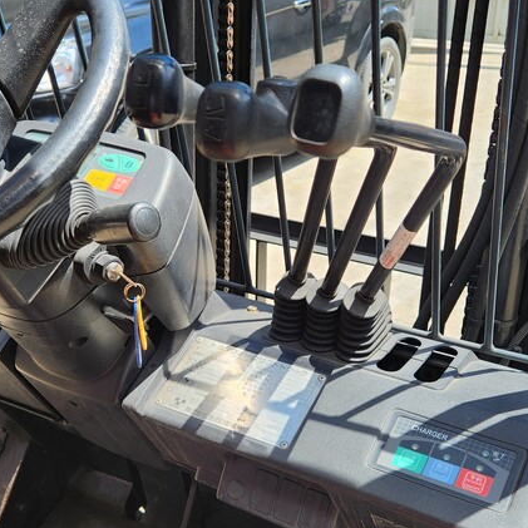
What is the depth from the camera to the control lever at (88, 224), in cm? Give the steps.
Edges: (0, 249), (158, 212)
Real span parallel to the image plane ~ 13.7 cm
Span in the image = sqrt((158 - 0)**2 + (249 - 212)**2) = 162 px
Focal length ~ 830 px
Depth = focal length * real span / span in the image = 830 * 13.7 / 162 = 70.2 cm
